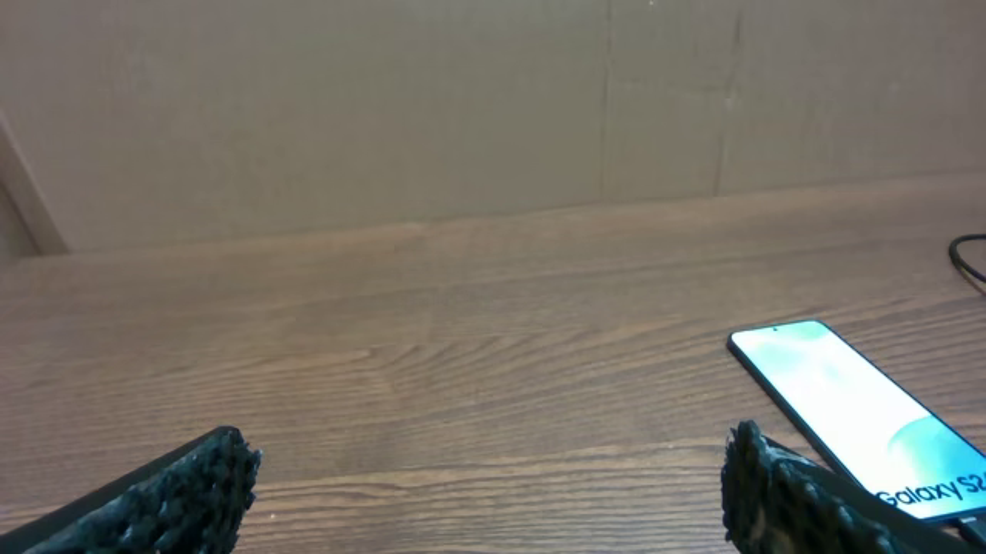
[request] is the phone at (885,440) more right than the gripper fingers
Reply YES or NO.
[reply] YES
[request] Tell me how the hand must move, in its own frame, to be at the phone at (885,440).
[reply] 22.2 cm to the right, 13.4 cm down, 14.1 cm forward
